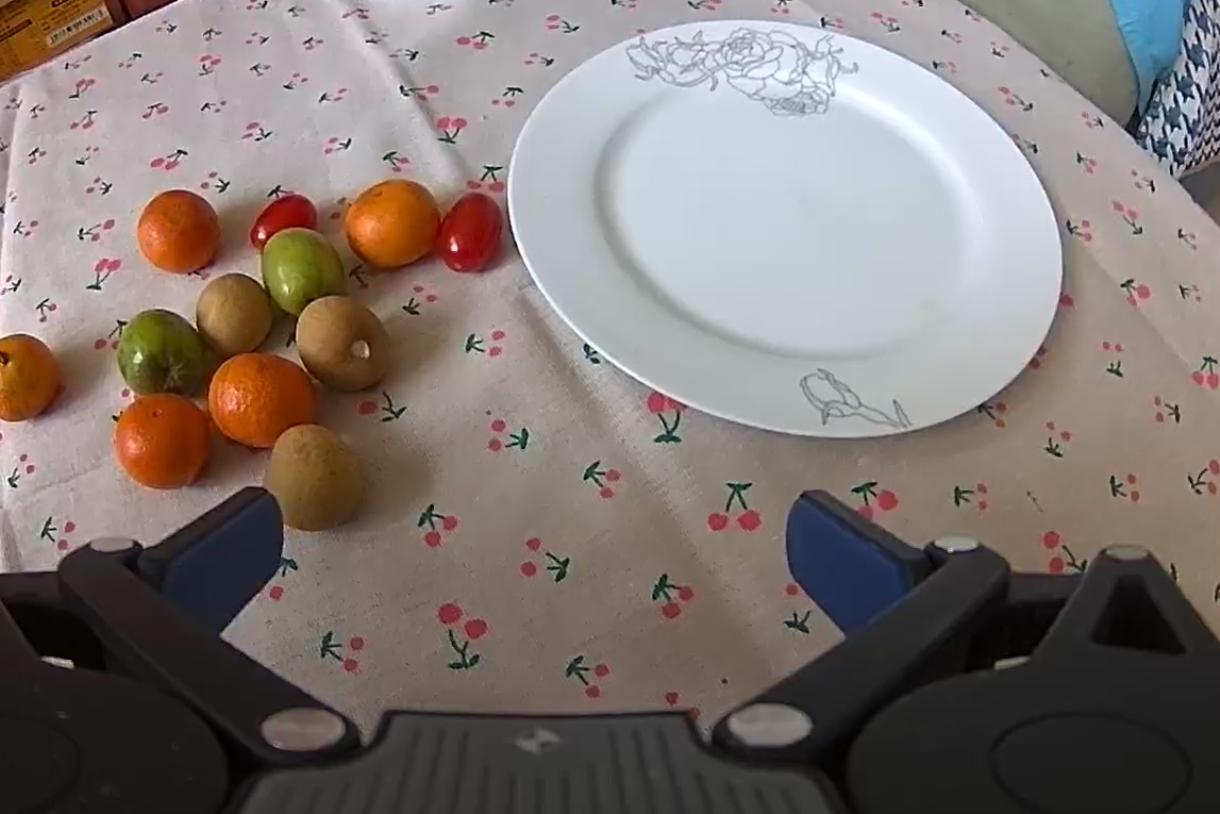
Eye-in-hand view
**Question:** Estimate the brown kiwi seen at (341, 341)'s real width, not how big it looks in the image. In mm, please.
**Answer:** About 28 mm, judging by the image.

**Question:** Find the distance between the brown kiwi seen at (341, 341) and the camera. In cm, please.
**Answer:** 23.1 cm from the camera.

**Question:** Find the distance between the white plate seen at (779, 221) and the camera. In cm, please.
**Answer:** The depth is 27.5 cm.

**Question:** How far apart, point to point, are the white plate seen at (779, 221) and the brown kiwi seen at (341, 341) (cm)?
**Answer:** It comes to 15.7 cm.

